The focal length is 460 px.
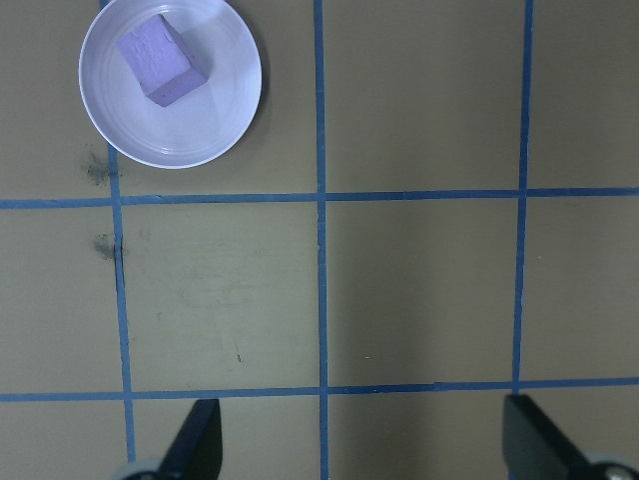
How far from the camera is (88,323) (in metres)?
0.557

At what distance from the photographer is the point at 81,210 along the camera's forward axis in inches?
21.38

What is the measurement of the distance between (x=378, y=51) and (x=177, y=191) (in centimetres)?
28.5

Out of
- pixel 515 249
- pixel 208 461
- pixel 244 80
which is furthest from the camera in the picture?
pixel 515 249

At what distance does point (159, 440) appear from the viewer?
574mm

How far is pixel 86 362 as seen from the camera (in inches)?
22.12

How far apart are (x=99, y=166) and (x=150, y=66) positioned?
14.5 centimetres

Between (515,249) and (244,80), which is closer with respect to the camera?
(244,80)

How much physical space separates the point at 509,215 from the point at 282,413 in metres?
0.370

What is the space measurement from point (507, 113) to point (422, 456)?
0.435 meters

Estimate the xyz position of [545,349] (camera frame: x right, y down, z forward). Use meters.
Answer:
(0.275, 0.140, 0.574)

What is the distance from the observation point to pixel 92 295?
0.554 metres

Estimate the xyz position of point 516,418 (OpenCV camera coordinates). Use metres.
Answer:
(0.056, 0.053, 0.134)

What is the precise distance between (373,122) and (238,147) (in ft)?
0.530

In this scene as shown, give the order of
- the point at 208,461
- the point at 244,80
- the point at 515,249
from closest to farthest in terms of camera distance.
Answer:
the point at 208,461, the point at 244,80, the point at 515,249

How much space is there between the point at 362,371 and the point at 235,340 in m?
0.162

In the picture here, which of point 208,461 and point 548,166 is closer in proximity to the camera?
point 208,461

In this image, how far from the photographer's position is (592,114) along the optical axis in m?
0.546

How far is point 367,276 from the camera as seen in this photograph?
0.560 meters

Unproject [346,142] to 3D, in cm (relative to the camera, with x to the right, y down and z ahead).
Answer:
(2.6, -11.1, 54.2)

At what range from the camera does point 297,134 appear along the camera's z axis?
0.540m

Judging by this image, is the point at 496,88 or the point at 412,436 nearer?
the point at 496,88

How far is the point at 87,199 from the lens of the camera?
1.777 feet
